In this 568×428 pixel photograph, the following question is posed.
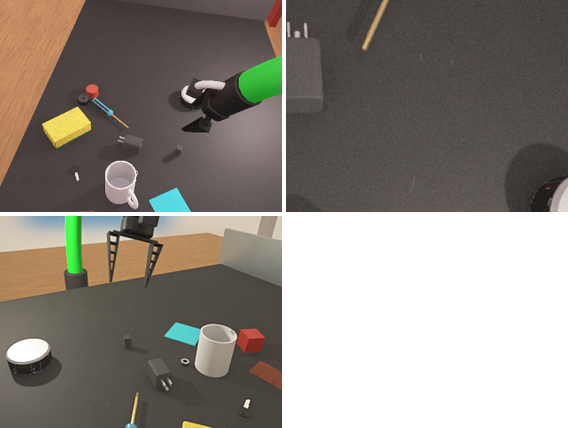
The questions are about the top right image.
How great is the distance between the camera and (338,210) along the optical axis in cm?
25.2

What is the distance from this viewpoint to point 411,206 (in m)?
0.27

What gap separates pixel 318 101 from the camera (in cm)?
24.6

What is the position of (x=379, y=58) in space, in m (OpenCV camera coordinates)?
(-0.043, -0.042, 0.307)

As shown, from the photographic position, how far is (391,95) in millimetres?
300

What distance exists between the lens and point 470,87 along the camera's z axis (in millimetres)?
332

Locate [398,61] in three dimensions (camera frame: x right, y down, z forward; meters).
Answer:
(-0.026, -0.040, 0.313)

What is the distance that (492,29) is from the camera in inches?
14.26

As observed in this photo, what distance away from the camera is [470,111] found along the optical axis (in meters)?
0.32

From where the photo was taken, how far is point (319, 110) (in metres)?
0.26

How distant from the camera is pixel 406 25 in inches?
12.89
